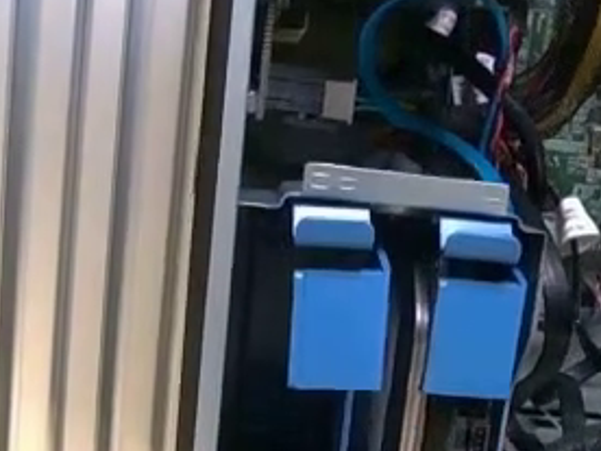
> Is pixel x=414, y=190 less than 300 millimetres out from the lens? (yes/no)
yes
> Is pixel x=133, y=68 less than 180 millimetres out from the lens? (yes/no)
no
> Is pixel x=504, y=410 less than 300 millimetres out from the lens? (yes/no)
yes
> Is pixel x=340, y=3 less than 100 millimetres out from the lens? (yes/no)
no
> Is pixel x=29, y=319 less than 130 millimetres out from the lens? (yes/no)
no
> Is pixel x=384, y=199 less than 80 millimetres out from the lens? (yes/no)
no
